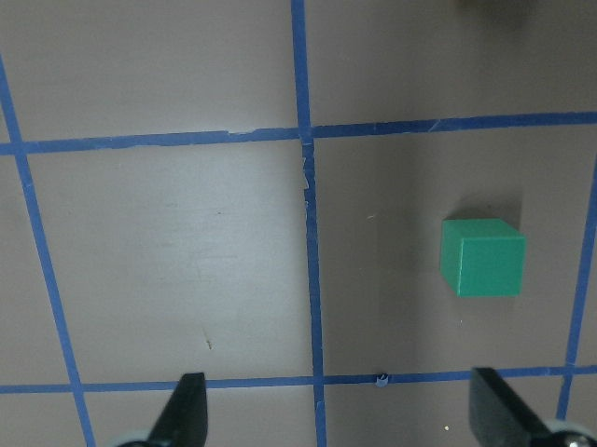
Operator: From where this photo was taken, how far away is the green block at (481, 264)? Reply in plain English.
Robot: About 33.0cm.
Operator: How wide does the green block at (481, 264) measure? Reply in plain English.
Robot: 6.3cm or so.
